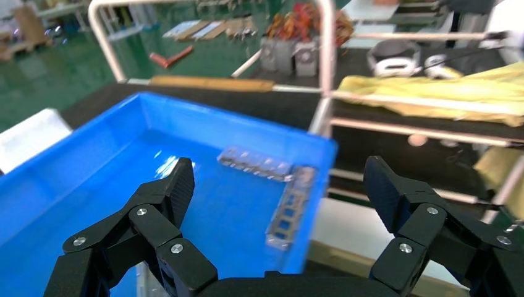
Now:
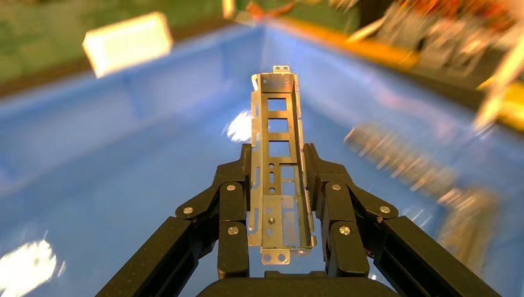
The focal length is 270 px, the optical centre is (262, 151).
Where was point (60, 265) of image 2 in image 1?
out of view
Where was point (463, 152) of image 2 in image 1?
[287, 146]
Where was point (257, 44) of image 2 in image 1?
[138, 110]
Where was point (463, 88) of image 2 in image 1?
[305, 96]
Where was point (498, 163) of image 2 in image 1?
[304, 147]
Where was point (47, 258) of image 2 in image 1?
out of view
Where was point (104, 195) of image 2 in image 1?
[36, 261]
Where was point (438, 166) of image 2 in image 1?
[280, 159]
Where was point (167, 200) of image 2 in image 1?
hidden
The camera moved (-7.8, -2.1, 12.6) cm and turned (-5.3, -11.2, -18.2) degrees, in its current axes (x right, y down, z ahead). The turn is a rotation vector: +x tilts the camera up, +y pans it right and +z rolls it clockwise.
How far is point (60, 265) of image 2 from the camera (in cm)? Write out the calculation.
In image 1: out of view, so can't triangulate
Estimated depth ≈ 19.9 cm
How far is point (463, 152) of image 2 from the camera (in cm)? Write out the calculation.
In image 1: (287, 146)
Lens distortion: small
Without the rotation = (287, 146) rotated by (5.3, 11.2, 18.2) degrees = (346, 138)
Shift in x = 346 - 463 = -117 px
Pixels from centre = 346 - 262 = 84 px
Depth = (focal length * move right - pixels from centre * move ahead) / shift = (270 * (-7.8) - 84 * 12.6) / (-117) = (-2106 - 1058.4) / (-117) = -3164.4 / (-117) = 27.0 cm
